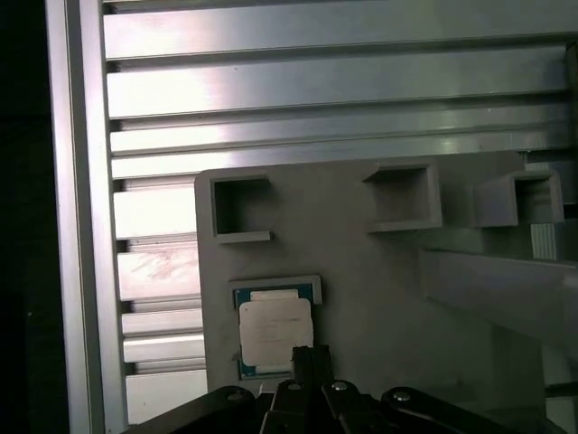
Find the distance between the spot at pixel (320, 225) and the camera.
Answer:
23.0 cm
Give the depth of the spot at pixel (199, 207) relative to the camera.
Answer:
23.1 cm
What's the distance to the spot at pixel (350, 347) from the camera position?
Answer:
22.9 cm
